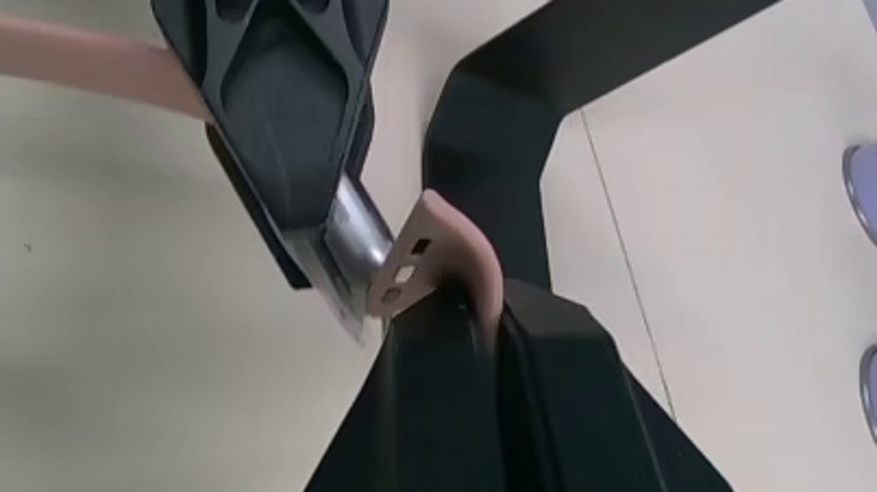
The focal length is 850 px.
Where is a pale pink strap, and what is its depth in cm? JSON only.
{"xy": [440, 247], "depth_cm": 8.2}
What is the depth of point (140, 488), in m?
0.18
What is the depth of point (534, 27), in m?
0.27
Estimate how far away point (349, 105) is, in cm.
10.0
